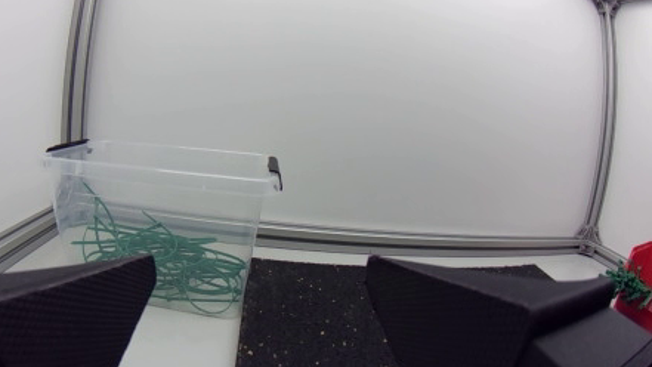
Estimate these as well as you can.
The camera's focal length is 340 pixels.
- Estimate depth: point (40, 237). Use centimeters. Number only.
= 38.6
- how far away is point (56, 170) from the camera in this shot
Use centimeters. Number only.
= 28.0
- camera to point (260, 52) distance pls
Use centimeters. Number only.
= 56.5
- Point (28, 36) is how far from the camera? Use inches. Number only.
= 12.8
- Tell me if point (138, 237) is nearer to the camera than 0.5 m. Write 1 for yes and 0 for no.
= 1
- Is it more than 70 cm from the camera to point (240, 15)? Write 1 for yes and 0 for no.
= 0
